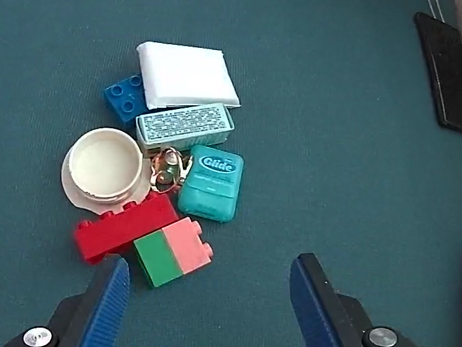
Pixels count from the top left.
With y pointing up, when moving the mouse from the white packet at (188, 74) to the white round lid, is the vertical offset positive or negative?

Negative.

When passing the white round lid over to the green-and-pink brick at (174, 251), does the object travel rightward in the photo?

Yes.

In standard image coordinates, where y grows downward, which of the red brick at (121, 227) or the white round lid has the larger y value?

The red brick.

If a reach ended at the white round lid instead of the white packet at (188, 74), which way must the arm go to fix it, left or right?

Right.

